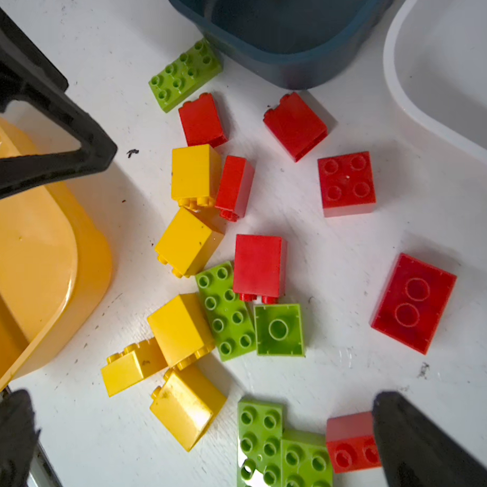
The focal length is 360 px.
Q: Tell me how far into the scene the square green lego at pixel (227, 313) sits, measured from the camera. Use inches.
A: 10.6 inches
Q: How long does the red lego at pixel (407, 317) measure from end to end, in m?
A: 0.047 meters
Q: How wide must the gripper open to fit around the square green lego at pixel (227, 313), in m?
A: 0.032 meters
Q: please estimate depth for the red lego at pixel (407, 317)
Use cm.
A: 22.1 centimeters
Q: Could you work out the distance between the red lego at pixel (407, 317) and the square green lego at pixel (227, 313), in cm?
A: 11.8 centimeters
